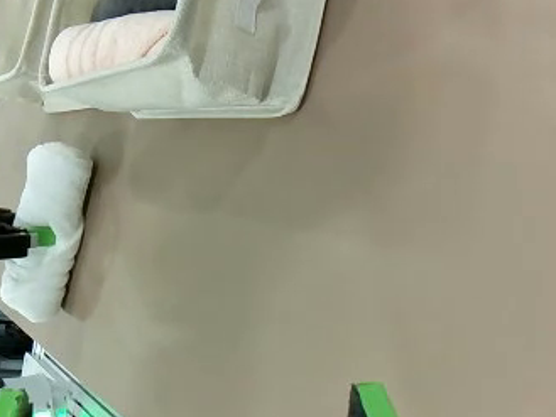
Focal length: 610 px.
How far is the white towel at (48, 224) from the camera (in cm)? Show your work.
Physical span ≈ 22.0 cm
Opposite edges: (29, 319), (65, 144)
Apparent span = √((65 - 29)² + (319 - 144)²) = 179 px
Depth = focal length × physical span / apparent span = 610 × 22.0 / 179 = 75.0 cm
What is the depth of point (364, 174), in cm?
39.8
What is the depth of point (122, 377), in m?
0.626
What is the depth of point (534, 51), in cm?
29.9
